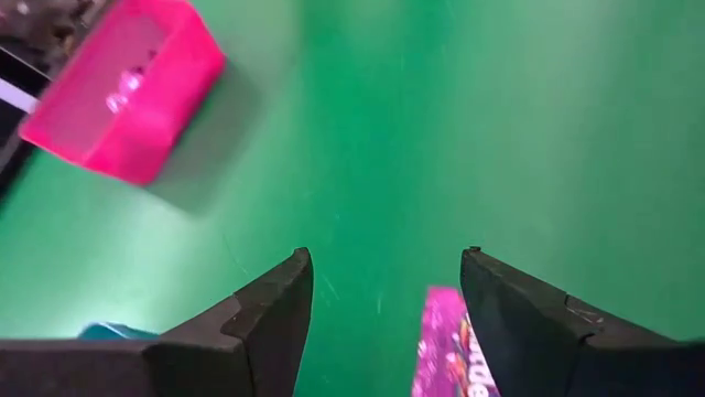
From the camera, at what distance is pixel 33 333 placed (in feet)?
1.08

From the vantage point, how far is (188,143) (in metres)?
0.36

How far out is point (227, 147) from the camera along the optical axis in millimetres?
340

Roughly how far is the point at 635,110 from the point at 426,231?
0.16 metres

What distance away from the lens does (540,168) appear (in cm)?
23.9

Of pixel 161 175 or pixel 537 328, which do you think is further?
pixel 161 175

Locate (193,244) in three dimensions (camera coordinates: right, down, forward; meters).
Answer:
(-0.141, 0.037, 0.309)

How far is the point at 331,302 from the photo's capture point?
250 mm

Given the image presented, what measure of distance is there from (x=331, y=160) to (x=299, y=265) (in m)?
0.21

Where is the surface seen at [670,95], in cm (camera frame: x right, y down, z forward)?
(20.5, -7.0, 23.1)

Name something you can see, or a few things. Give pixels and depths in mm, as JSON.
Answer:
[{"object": "magenta packet", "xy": [451, 347], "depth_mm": 213}]

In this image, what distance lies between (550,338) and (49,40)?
3.52 metres

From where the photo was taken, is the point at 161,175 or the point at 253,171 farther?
the point at 161,175

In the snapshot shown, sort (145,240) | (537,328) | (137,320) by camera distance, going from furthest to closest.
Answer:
(145,240) → (137,320) → (537,328)

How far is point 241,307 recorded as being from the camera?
0.227ft

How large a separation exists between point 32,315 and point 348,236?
0.33m

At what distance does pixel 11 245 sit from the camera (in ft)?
1.28

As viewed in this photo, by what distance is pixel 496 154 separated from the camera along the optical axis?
0.25 metres
